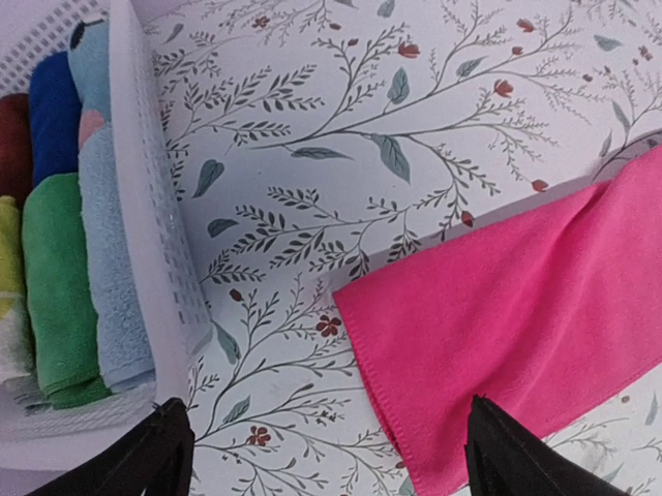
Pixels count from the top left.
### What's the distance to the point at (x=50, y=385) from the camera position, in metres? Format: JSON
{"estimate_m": 0.157}

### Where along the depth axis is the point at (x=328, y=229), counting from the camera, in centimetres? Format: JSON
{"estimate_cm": 21.9}

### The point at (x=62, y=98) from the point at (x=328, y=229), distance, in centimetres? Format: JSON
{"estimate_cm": 24.3}

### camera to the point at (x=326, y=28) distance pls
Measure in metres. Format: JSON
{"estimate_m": 0.244}

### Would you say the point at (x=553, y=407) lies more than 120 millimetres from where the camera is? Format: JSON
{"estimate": true}

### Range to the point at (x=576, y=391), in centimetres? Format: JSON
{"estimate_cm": 17.2}

